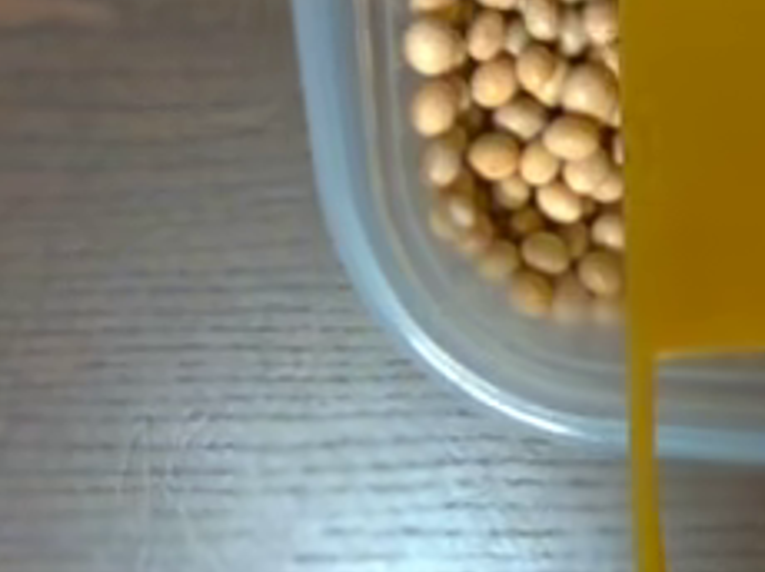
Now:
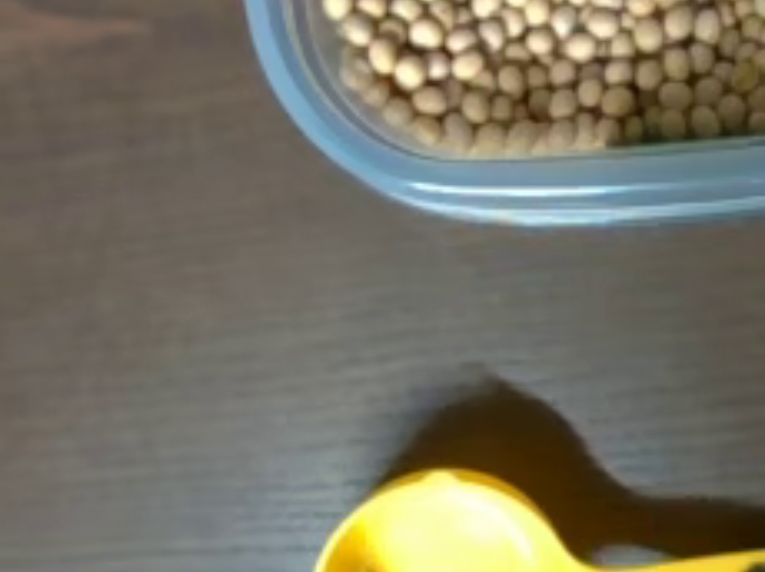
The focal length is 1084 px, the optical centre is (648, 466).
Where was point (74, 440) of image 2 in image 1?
[2, 527]
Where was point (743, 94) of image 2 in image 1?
out of view
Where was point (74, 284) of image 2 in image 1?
[0, 341]
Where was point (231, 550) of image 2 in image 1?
out of view
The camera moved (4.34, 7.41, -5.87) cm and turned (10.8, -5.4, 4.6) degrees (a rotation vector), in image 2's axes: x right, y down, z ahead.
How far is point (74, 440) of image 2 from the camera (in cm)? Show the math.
Same point in image 1: (2, 527)
Lens distortion: small
Without the rotation = (2, 527) rotated by (-10.8, 5.4, -4.6) degrees = (130, 776)
Disparity in y = 776 - 440 = 336 px
Pixels from centre = 776 - 466 = 310 px
Depth = (focal length * move down - pixels from centre * move ahead) / disparity = (1084 * 7.41 - 310 * (-5.87)) / 336 = (8032.44 - (-1819.7)) / 336 = 9852.14 / 336 = 29.3 cm
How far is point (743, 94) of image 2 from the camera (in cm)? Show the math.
Same point in image 1: out of view, so can't triangulate
Depth ~ 22.8 cm
